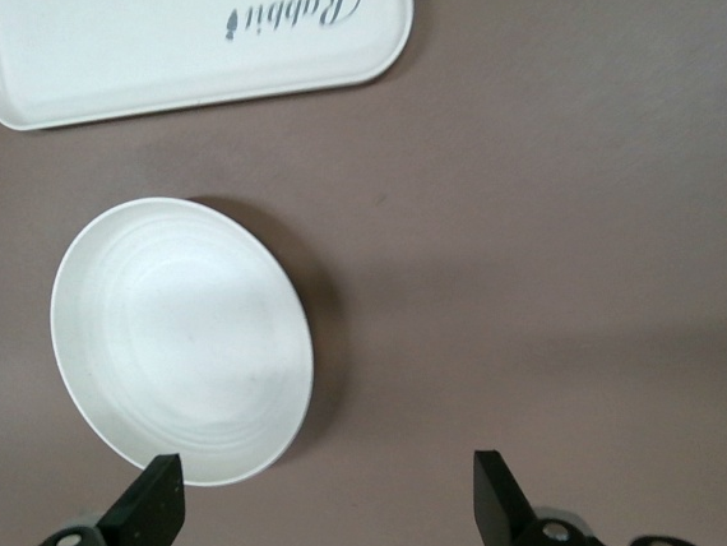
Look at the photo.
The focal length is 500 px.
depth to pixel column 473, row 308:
11.4 inches
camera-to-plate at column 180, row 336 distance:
13.5 inches
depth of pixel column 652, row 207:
10.1 inches
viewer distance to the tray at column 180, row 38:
11.9 inches
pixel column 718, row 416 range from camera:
10.4 inches
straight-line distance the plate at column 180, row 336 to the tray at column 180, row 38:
7.6 inches
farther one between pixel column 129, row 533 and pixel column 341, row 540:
pixel column 341, row 540
